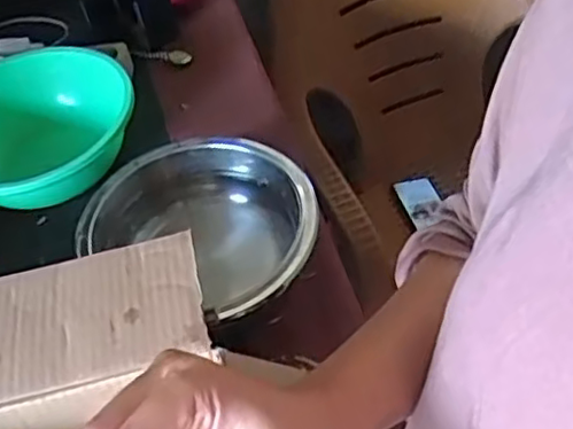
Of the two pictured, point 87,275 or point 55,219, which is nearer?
point 87,275

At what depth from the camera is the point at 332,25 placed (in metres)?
1.301

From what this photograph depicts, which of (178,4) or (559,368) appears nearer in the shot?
(559,368)

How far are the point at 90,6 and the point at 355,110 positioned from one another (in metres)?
0.535

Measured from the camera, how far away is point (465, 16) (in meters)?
1.358

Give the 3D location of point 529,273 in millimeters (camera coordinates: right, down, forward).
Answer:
(88, 21, 262)

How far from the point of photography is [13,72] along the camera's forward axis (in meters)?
0.875

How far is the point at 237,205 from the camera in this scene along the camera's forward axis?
2.480 feet

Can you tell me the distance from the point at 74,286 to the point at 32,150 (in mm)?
376

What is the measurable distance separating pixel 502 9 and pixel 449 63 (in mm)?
139

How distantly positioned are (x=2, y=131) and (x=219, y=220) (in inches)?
12.18

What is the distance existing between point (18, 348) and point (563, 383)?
417 mm

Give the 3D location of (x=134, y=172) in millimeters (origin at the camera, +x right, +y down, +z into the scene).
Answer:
(-155, -43, 740)

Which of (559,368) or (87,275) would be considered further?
(87,275)

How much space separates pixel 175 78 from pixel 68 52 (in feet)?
0.463

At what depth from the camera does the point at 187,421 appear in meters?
0.258

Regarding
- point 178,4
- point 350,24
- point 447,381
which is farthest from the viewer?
point 350,24

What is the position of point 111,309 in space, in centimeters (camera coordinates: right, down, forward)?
(-13.5, 7.3, 55.9)

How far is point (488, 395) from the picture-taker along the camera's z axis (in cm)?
27.5

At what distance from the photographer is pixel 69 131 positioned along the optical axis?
92.2 centimetres

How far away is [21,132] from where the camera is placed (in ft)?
2.890

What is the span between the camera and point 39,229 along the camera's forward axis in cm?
80.2

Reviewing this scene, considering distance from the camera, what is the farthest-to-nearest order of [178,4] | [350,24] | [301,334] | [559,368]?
[350,24] → [178,4] → [301,334] → [559,368]
